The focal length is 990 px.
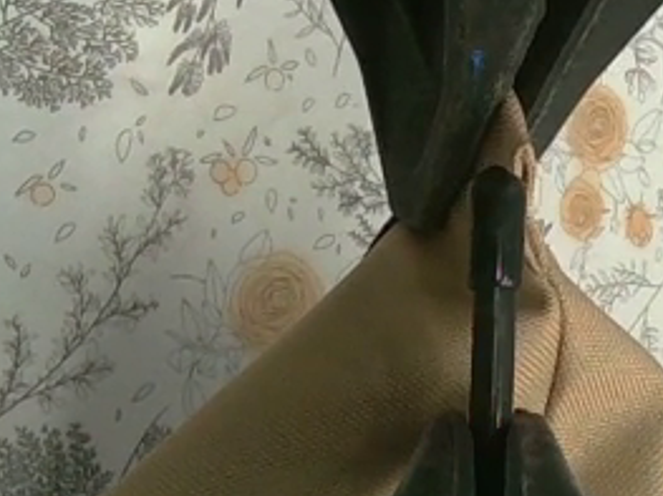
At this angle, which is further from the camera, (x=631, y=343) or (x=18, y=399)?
(x=18, y=399)

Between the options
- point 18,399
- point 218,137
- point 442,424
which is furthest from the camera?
point 218,137

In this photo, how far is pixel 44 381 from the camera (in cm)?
35.2

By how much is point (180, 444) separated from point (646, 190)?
0.379 metres

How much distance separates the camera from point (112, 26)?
36.0cm

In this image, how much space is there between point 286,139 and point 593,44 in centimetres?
25.4

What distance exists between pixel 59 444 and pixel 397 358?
232 millimetres

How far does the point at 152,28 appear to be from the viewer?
36.6 centimetres

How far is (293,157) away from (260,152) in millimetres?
13

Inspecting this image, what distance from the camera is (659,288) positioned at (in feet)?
1.599

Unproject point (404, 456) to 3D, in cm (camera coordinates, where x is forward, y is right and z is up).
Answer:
(14.9, 1.1, -3.2)

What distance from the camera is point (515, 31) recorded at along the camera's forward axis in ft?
0.435

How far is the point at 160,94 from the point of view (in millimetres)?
368

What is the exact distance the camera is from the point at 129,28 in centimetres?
36.2

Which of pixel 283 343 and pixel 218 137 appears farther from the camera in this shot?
pixel 218 137

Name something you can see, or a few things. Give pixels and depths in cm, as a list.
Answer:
- thin black rod (497, 285): 13.5 cm

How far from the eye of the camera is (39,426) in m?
0.352

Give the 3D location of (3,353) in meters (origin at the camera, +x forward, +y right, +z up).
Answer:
(0.346, -0.106, -0.035)
